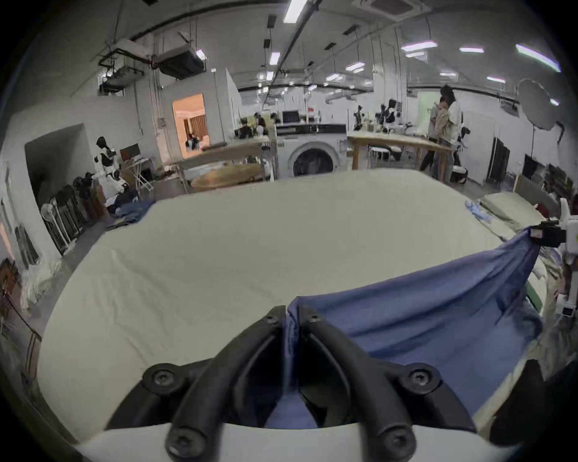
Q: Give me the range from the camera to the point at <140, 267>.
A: 37.8 cm
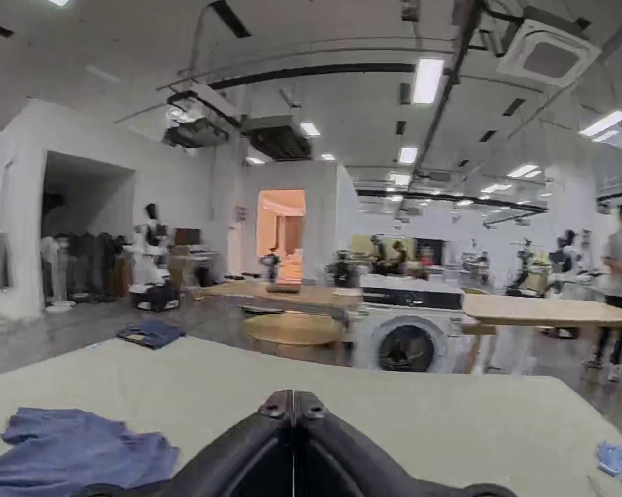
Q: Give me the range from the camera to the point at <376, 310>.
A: 145.2 cm
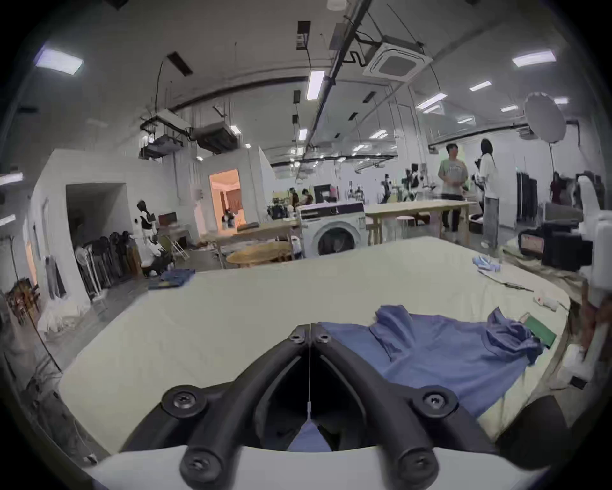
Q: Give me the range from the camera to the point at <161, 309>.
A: 61.1 cm
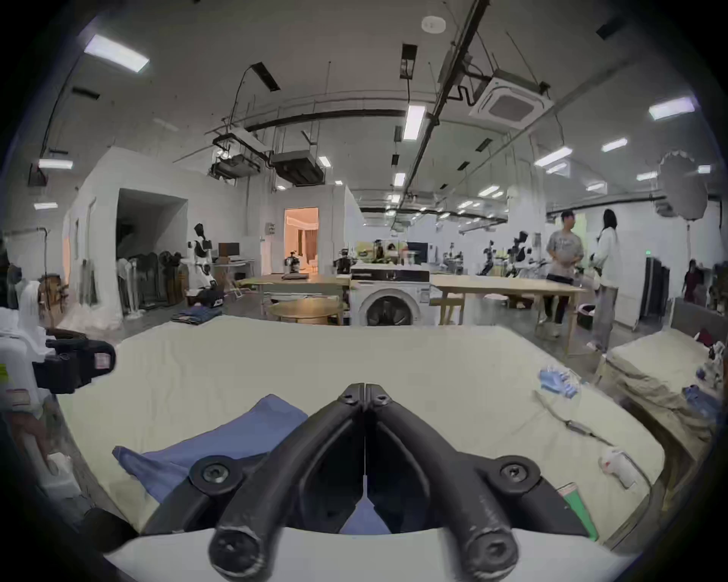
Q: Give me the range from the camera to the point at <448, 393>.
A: 53.8 cm
